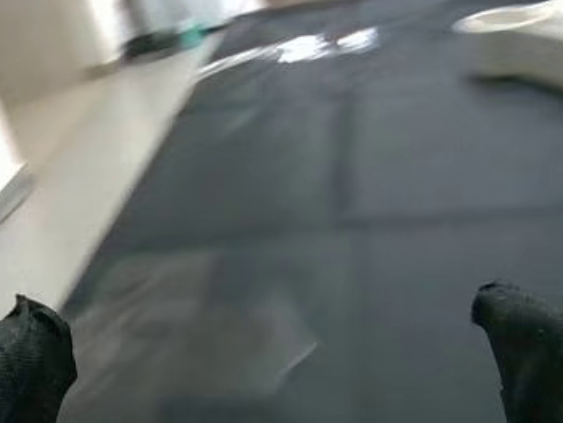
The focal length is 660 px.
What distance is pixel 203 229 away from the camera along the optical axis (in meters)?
0.360

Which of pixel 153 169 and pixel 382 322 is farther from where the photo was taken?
pixel 153 169

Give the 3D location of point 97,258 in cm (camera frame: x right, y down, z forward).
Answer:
(-9.9, 2.5, 34.5)

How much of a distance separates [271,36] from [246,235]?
44.4 centimetres

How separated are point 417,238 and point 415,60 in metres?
0.295

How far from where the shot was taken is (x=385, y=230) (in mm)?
335

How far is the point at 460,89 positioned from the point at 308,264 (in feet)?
0.821

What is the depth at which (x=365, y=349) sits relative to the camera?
0.256 metres

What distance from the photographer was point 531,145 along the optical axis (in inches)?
15.77

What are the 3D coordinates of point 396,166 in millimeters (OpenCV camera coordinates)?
(67, -26, 401)

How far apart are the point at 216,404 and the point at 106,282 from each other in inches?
4.45

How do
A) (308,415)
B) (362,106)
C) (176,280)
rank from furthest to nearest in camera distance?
1. (362,106)
2. (176,280)
3. (308,415)

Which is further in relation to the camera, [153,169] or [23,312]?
[153,169]

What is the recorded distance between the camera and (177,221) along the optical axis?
14.67 inches

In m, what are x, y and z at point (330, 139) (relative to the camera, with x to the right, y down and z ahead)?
(0.032, -0.048, 0.453)

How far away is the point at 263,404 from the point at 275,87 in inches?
14.91

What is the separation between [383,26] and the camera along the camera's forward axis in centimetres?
69.5

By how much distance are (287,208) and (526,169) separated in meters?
0.132

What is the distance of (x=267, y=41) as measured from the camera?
2.369 feet

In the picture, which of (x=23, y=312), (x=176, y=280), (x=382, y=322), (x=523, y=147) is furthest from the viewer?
(x=523, y=147)

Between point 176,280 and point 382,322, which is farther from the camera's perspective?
point 176,280

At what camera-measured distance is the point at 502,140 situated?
0.413 meters

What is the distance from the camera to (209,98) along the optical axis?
57.2 centimetres
